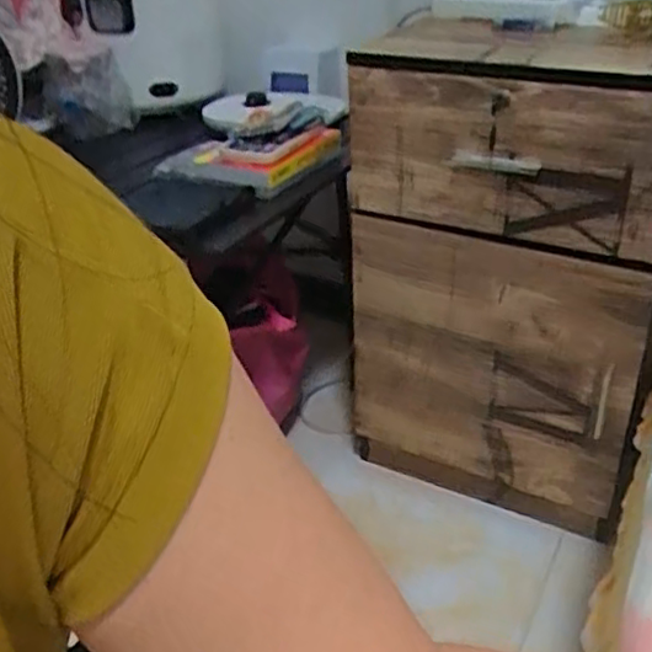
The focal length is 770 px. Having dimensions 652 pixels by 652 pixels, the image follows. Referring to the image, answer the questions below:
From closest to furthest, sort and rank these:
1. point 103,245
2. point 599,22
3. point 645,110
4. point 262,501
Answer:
point 103,245 < point 262,501 < point 645,110 < point 599,22

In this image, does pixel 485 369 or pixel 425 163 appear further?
pixel 485 369

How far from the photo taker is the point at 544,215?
2.943 feet

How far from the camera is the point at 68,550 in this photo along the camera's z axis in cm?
22.3

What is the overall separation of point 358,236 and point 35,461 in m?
0.85

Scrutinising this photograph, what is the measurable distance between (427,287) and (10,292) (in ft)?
2.84

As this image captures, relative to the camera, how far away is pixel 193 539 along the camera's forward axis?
0.770 ft

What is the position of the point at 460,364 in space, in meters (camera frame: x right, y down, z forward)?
(0.187, 0.054, 1.074)

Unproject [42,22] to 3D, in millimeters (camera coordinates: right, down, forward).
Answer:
(-471, -504, 1265)

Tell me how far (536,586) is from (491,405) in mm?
315

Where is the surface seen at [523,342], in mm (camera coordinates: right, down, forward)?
(258, 21, 1007)

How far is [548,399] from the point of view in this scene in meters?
1.02

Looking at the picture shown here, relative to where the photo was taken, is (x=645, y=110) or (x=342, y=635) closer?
(x=342, y=635)

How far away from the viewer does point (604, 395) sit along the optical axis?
97.5 cm

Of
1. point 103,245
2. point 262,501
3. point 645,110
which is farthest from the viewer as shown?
point 645,110

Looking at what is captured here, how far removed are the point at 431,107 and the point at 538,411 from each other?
1.399 ft

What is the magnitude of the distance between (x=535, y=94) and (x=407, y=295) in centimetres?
33.3

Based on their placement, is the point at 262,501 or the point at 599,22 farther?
the point at 599,22

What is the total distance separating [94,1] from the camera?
1.23 meters

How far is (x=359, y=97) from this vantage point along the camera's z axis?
3.090 feet

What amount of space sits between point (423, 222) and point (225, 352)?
76.5 cm

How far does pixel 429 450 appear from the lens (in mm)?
1169

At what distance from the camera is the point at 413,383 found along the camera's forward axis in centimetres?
113.0
